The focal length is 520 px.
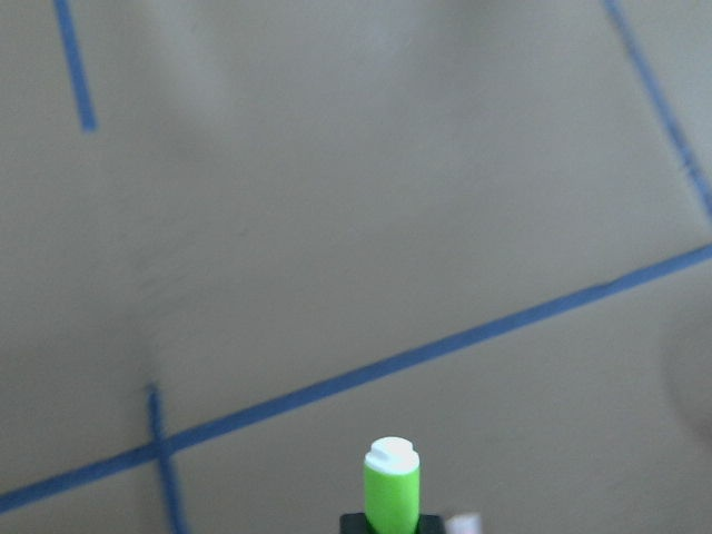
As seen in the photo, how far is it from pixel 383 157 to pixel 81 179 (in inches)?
8.90

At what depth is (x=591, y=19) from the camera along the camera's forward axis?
465 millimetres

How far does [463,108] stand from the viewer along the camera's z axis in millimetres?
436

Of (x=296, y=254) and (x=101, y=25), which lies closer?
(x=296, y=254)

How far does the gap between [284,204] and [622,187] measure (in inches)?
10.46

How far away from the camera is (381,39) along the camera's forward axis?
0.448 metres

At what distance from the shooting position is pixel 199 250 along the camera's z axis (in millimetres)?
369

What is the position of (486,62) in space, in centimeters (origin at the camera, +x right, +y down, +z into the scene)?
(11.3, -18.1, 45.1)

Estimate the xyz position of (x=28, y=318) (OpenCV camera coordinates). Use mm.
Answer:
(-216, 32, 340)

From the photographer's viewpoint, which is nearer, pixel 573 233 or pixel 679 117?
pixel 573 233

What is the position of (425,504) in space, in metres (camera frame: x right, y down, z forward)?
(0.045, 0.153, 0.337)

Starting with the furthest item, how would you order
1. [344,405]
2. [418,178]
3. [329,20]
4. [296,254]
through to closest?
[329,20], [418,178], [296,254], [344,405]

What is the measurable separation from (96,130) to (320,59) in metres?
0.186

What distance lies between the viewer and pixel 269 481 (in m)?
0.328

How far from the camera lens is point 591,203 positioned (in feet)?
1.334

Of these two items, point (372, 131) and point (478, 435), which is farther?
point (372, 131)

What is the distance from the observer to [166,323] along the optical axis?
1.149 ft

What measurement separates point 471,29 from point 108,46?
0.306 meters

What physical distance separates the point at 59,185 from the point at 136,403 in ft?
0.556

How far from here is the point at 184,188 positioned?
1.257ft

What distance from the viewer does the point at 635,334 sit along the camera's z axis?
1.235ft

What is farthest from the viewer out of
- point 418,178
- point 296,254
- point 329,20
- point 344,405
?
point 329,20

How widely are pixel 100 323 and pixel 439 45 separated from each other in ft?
1.160
